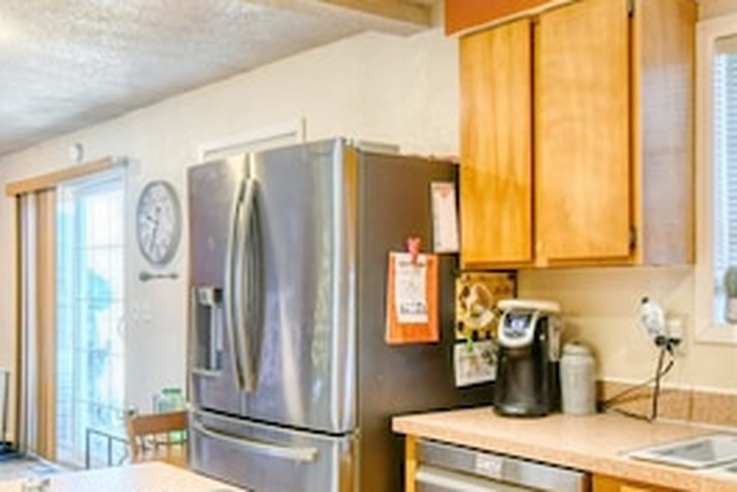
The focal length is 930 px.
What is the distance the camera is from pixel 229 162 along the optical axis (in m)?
3.21

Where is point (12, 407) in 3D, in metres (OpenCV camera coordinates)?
(-2.69, 1.22, 6.93)

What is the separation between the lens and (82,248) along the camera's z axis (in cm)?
619

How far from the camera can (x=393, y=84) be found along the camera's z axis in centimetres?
365

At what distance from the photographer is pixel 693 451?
242 centimetres

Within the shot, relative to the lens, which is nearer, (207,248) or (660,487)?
(660,487)

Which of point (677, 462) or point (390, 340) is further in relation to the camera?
point (390, 340)

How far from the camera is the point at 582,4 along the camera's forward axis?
2656 mm

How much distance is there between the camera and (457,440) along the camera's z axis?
262 centimetres

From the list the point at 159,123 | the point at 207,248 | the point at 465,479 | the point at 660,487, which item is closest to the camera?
the point at 660,487

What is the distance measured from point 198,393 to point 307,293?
2.42 feet

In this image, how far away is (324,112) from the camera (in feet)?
13.1

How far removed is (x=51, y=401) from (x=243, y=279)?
155 inches

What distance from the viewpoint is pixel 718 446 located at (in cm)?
249

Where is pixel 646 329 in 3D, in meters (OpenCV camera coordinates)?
(0.84, 0.25, 2.84)

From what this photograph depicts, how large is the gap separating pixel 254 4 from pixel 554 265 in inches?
54.4

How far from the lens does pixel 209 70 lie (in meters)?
4.40

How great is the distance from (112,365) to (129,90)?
6.03ft

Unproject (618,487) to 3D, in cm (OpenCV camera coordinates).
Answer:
(60, 58, 225)

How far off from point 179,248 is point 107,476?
2.86m

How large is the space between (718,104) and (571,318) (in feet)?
2.65

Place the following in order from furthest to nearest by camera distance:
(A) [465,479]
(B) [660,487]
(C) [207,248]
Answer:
1. (C) [207,248]
2. (A) [465,479]
3. (B) [660,487]

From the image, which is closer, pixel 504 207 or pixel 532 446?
pixel 532 446
